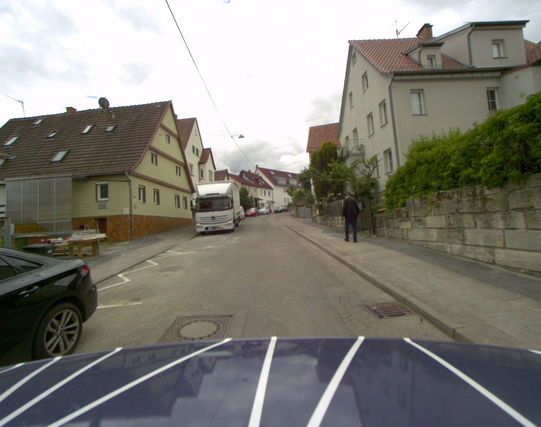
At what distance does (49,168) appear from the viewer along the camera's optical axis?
1700 cm

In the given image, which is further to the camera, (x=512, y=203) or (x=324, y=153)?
(x=324, y=153)

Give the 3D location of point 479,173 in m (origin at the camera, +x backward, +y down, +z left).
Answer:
(-4.77, -0.74, -3.93)

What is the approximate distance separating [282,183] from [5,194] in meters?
57.0

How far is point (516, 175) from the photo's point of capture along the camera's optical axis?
14.3ft

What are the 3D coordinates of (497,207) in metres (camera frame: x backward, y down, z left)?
(-4.45, -0.10, -3.98)

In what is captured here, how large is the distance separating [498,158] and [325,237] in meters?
7.97

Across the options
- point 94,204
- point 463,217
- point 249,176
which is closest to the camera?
point 463,217

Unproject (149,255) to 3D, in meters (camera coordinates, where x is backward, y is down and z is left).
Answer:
(-10.31, 1.65, 4.76)

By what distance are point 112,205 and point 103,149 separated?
4.64 metres

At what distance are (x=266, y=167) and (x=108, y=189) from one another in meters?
54.0

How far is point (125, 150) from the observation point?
1724 centimetres

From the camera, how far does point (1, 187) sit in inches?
656

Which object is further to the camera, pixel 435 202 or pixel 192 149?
pixel 192 149

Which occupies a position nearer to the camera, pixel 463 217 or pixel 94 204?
pixel 463 217

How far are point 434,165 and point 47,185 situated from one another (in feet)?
61.1

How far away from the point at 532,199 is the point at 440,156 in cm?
221

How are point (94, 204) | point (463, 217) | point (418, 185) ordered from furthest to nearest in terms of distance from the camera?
point (94, 204) > point (418, 185) > point (463, 217)

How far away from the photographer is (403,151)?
12774mm

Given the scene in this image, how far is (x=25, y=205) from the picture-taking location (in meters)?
14.8

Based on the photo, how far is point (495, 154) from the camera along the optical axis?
4187mm

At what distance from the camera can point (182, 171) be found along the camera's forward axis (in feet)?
76.6

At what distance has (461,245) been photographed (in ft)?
17.5
